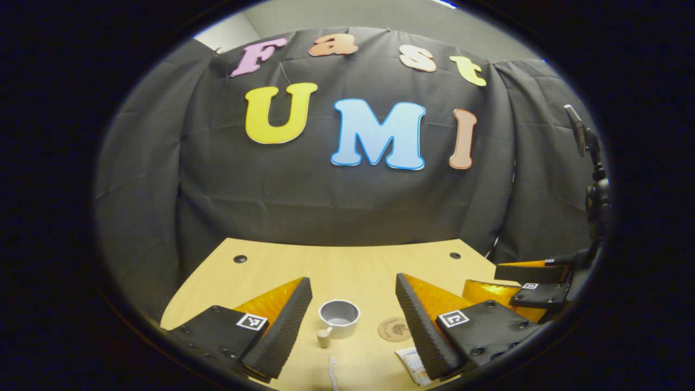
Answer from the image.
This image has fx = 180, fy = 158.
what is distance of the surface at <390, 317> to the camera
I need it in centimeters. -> 35.0cm from the camera.
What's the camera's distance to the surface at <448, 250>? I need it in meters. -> Roughly 0.701m from the viewpoint.
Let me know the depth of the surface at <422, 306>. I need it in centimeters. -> The surface at <422, 306> sits about 7.8cm away.
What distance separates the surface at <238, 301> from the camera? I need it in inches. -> 13.2in or so.
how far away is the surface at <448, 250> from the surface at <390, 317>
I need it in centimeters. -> I get 51.6cm.
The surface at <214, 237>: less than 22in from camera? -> Nope
